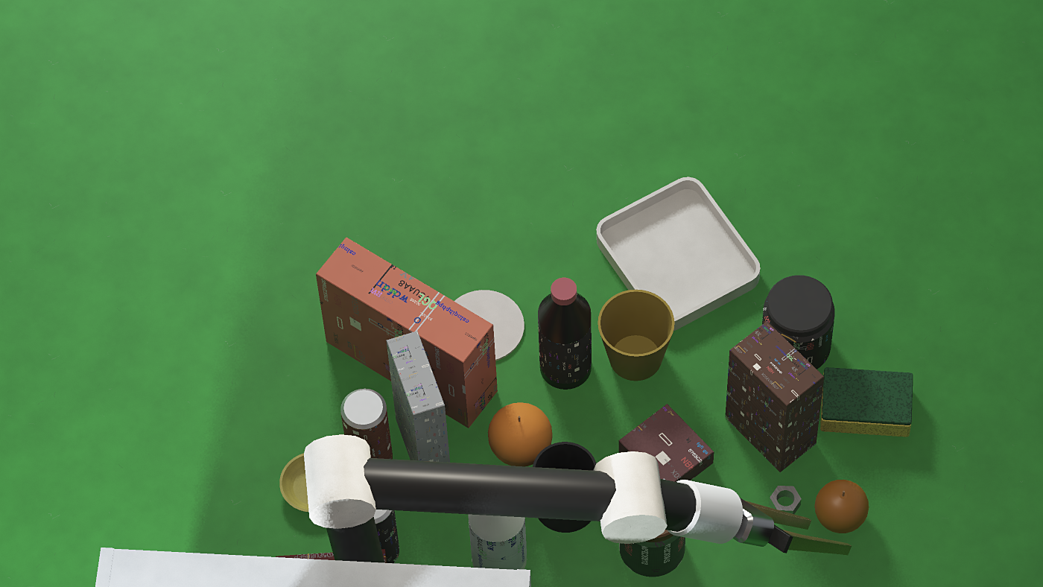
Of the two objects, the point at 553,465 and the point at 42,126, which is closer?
the point at 553,465

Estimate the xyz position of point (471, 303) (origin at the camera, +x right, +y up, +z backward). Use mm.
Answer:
(-60, -12, -4013)

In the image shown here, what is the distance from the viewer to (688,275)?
4026 millimetres

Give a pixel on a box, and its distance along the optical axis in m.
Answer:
(400, 308), 3.826 m

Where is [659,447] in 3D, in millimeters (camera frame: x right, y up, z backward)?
(163, -181, -3879)

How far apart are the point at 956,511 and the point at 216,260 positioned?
954 mm

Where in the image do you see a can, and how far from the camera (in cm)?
[368, 421], 378.9 cm

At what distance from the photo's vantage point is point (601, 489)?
3.354m

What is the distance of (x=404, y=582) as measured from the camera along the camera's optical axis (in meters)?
3.329

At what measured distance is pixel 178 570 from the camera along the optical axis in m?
3.341

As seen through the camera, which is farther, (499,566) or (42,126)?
(42,126)

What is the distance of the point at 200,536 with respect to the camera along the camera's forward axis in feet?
12.697

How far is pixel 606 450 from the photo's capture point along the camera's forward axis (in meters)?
3.914

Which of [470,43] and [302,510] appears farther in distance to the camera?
[470,43]

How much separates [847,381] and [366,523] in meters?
0.772

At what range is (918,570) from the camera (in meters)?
3.827

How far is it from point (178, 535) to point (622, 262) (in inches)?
25.18

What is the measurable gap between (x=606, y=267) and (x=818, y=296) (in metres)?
0.290

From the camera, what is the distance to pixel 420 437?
3.773m
